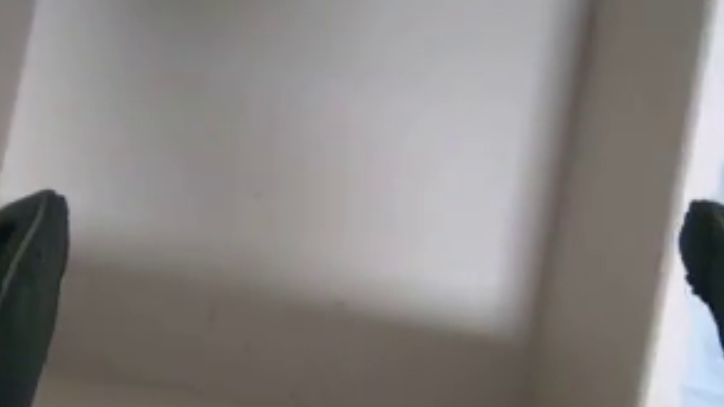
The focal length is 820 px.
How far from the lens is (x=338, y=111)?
0.488 metres

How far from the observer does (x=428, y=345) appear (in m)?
0.481

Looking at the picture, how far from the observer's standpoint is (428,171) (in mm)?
494

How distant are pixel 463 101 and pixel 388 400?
0.602 ft

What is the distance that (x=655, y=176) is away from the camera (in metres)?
0.385

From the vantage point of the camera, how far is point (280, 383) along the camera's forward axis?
463mm

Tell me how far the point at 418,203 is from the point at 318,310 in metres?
0.087

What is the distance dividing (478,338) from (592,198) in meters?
0.106

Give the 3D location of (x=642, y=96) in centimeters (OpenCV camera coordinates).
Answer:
(13.8, -5.2, 41.3)

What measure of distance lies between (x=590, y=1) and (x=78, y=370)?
1.207 feet

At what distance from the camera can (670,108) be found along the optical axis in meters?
0.386

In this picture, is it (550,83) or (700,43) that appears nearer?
(700,43)

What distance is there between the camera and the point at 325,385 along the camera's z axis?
0.467m

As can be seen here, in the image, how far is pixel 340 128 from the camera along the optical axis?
1.600ft

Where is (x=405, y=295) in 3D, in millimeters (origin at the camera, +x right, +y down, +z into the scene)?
(25, 55, 483)

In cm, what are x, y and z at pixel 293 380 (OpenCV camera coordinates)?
(-3.9, 10.2, 46.5)

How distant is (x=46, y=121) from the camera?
17.70 inches

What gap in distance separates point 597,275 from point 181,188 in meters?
0.231

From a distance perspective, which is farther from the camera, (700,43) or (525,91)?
(525,91)

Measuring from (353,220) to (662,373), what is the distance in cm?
19.5
